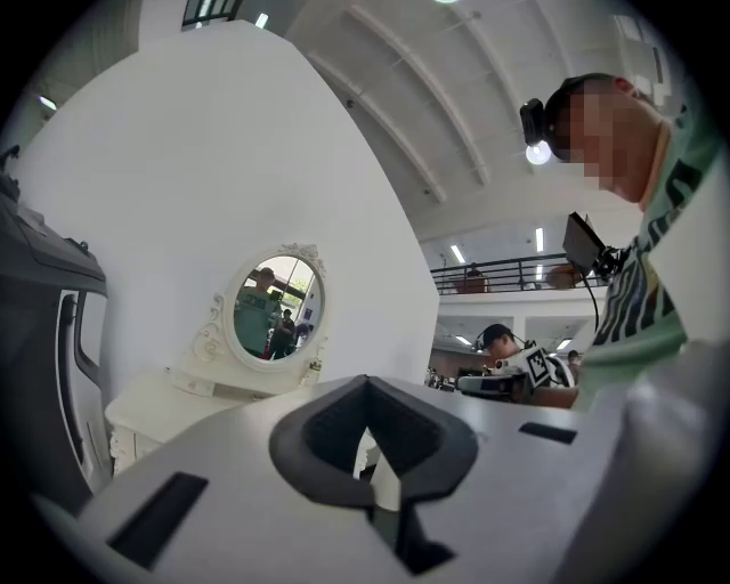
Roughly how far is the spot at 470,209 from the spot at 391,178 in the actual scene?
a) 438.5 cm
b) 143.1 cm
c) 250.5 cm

c) 250.5 cm

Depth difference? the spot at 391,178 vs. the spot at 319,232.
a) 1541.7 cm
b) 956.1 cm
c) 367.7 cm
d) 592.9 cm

c) 367.7 cm

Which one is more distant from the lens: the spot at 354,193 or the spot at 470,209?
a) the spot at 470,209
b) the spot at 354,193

a) the spot at 470,209

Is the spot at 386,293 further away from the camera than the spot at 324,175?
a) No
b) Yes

b) Yes

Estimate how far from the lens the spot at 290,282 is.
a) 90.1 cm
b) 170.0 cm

a) 90.1 cm

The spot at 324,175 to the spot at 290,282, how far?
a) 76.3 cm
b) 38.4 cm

a) 76.3 cm

